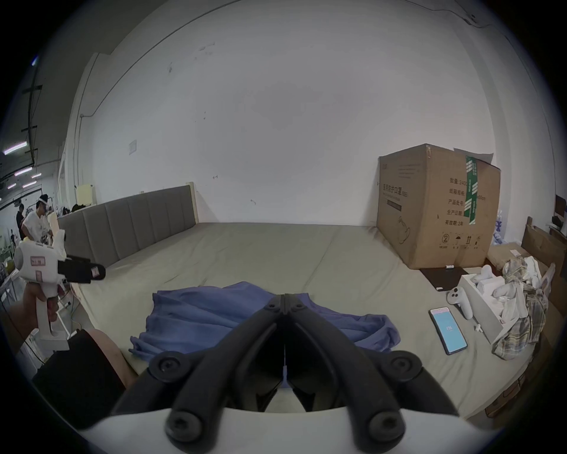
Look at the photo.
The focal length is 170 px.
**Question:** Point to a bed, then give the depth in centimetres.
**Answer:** [260, 254], 75.9 cm

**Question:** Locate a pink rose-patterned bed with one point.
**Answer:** I can't find the pink rose-patterned bed in this picture.

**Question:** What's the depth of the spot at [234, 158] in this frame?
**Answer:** 121.3 cm or so.

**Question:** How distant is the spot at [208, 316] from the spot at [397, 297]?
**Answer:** Around 56.2 cm, point to point.

